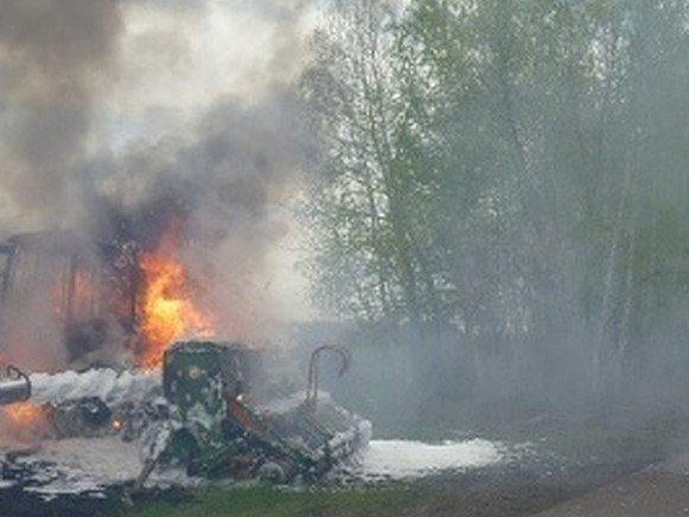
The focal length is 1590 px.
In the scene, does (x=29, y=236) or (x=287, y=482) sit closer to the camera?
(x=287, y=482)

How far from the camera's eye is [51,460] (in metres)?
18.3

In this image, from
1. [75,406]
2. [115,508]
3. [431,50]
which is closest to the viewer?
[115,508]

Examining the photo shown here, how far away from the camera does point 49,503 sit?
14992 mm

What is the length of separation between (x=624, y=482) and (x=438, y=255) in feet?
67.6

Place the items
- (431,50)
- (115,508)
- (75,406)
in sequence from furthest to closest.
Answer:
(431,50) > (75,406) > (115,508)

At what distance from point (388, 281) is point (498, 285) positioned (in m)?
3.25

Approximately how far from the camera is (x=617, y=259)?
1490 inches

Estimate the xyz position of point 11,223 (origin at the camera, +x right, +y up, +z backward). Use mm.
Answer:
(-4522, 467, -22056)

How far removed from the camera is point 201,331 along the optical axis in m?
21.0

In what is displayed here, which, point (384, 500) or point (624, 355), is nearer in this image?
point (384, 500)

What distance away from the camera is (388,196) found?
37570 mm

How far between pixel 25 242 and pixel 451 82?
16337 mm

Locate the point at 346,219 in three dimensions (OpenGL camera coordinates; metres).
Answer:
(0.06, 0.92, -38.36)

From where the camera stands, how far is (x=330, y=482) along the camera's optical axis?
55.1ft

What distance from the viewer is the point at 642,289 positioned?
4008 cm

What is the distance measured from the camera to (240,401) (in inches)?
665

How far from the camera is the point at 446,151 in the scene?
36189mm

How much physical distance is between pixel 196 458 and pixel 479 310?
21516 mm

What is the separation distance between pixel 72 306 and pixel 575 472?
23.3 feet

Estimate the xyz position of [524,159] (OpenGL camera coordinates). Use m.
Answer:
(4.12, 2.26, -36.35)

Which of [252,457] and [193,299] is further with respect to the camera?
[193,299]

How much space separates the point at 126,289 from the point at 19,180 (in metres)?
2.11
